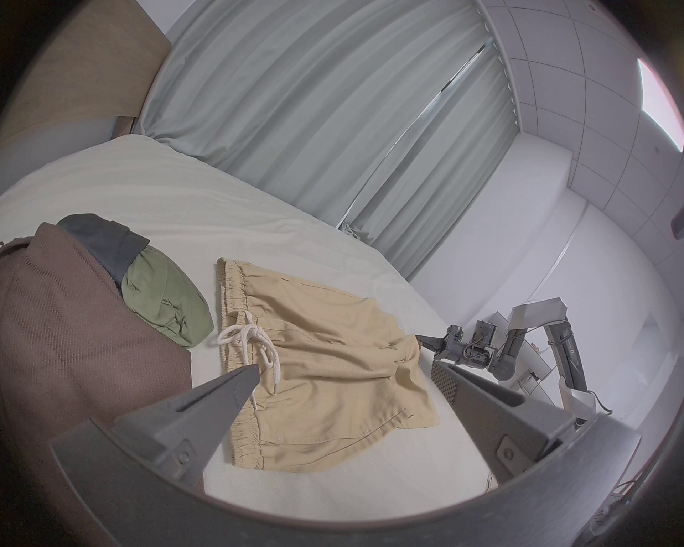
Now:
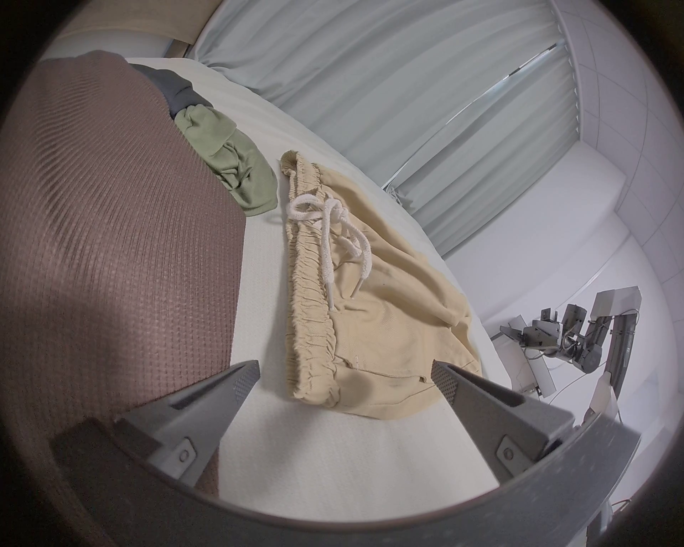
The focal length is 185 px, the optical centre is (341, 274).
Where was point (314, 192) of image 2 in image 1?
[236, 316]
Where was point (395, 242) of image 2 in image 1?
[317, 327]
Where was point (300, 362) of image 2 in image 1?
[234, 449]
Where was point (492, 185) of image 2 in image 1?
[442, 200]
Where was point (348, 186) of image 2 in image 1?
[267, 293]
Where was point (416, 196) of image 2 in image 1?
[371, 227]
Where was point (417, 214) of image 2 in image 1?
[376, 243]
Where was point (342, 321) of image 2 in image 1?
[264, 416]
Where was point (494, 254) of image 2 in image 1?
[458, 262]
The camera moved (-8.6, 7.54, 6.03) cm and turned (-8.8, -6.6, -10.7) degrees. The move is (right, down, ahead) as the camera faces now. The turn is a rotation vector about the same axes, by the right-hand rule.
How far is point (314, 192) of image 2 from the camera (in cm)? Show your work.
Match in image 1: (236, 316)
Lens distortion: too large to triangulate
Depth ≈ 17.5 cm
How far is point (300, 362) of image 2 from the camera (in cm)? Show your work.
Match in image 1: (234, 449)
Lens distortion: too large to triangulate
Depth ≈ 8.5 cm
